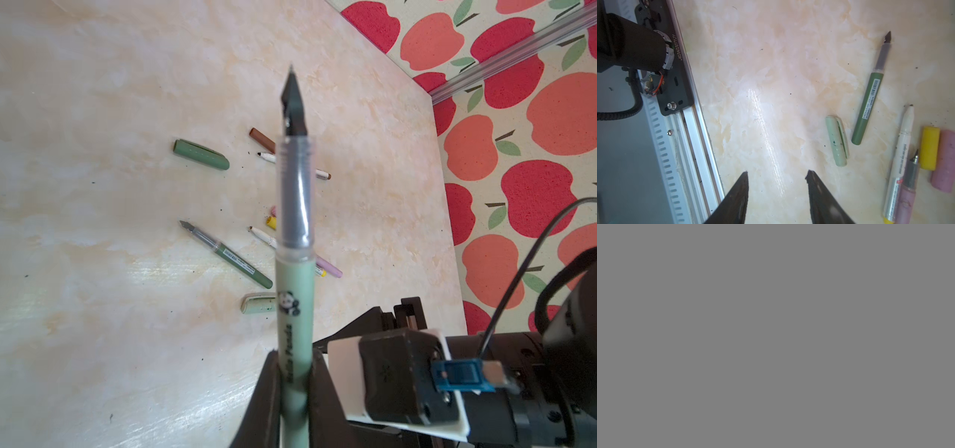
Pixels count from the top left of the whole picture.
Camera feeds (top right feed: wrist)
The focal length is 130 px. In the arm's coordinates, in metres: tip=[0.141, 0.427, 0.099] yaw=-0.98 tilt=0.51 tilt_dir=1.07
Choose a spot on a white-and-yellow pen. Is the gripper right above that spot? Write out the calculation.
White-and-yellow pen: pixel (899, 164)
Going straight down, the gripper lands at: (791, 143)
Error right in the image ≈ 0.120 m
Error up in the image ≈ -0.012 m
Image right, in the arm's axes = (cos(yaw), sin(yaw)) = (cos(-0.98), sin(-0.98)) = (0.557, -0.830)
Image up, in the arm's axes = (-sin(yaw), cos(yaw)) = (0.830, 0.557)
Move = error right · image right + error up · image up = 0.120 · (0.557, -0.830) + (-0.012) · (0.830, 0.557) = (0.057, -0.106) m
Target = tip + move = (0.141, 0.427) + (0.057, -0.106) = (0.198, 0.321) m
Distance to move = √(0.057² + (-0.106)²) = 0.120 m
Lined up (within 0.02 m)? 0.120 ≥ 0.02, so no
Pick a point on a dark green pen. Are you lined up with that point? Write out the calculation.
Dark green pen: pixel (866, 108)
Going straight down, the gripper lands at: (791, 143)
Error right in the image ≈ 0.087 m
Error up in the image ≈ 0.047 m
Image right, in the arm's axes = (cos(yaw), sin(yaw)) = (cos(-0.98), sin(-0.98)) = (0.557, -0.830)
Image up, in the arm's axes = (-sin(yaw), cos(yaw)) = (0.830, 0.557)
Move = error right · image right + error up · image up = 0.087 · (0.557, -0.830) + 0.047 · (0.830, 0.557) = (0.087, -0.046) m
Target = tip + move = (0.141, 0.427) + (0.087, -0.046) = (0.228, 0.381) m
Distance to move = √(0.087² + (-0.046)²) = 0.098 m
Lined up (within 0.02 m)? 0.098 ≥ 0.02, so no
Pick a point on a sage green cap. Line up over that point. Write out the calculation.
Sage green cap: pixel (837, 140)
Going straight down, the gripper lands at: (791, 143)
Error right in the image ≈ 0.056 m
Error up in the image ≈ 0.010 m
Image right, in the arm's axes = (cos(yaw), sin(yaw)) = (cos(-0.98), sin(-0.98)) = (0.557, -0.830)
Image up, in the arm's axes = (-sin(yaw), cos(yaw)) = (0.830, 0.557)
Move = error right · image right + error up · image up = 0.056 · (0.557, -0.830) + 0.010 · (0.830, 0.557) = (0.039, -0.041) m
Target = tip + move = (0.141, 0.427) + (0.039, -0.041) = (0.180, 0.386) m
Distance to move = √(0.039² + (-0.041)²) = 0.057 m
Lined up already (within 0.02 m)? 0.057 ≥ 0.02, so no
